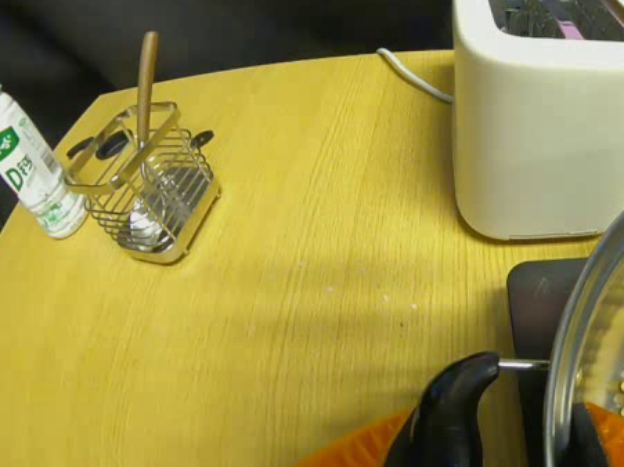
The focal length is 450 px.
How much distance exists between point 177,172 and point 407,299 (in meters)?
0.22

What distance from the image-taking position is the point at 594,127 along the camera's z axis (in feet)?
0.62

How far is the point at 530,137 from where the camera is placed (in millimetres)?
205

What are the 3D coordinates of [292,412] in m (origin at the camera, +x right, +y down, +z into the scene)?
(-0.022, 0.126, 0.267)

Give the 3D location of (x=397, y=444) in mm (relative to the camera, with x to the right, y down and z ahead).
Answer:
(19, 70, 118)

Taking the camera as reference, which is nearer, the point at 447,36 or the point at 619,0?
the point at 619,0

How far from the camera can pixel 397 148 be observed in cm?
38.7

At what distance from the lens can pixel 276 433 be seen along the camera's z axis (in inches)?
10.27

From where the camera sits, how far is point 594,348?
144 millimetres

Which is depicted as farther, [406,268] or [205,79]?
[205,79]

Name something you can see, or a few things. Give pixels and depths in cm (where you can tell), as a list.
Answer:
- white toaster [561, 101]: 18.1 cm
- wire caddy [145, 184]
- small white bottle [24, 155]
- wooden counter [234, 301]: 33.4 cm

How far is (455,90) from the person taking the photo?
0.23m

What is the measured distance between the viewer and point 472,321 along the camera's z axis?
267 mm

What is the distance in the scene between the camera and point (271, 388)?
0.923 feet

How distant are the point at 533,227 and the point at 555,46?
144 mm

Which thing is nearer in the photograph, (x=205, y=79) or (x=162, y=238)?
(x=162, y=238)

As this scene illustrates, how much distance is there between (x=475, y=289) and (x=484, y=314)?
0.071 feet

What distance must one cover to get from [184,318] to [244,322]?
54 mm
